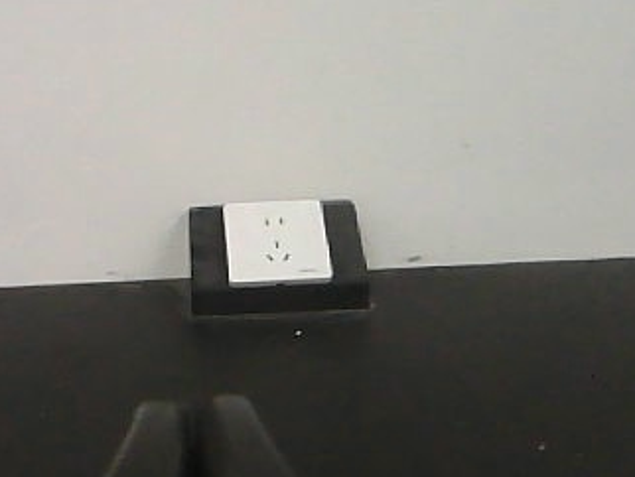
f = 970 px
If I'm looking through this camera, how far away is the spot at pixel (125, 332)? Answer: roughly 29.3 in
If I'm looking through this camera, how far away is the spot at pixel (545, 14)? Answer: roughly 32.5 in
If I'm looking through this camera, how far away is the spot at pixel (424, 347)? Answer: roughly 28.7 in
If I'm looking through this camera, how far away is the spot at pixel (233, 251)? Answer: roughly 31.1 in
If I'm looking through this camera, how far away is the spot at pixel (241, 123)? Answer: roughly 32.2 in
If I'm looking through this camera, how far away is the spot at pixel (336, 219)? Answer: roughly 32.6 in
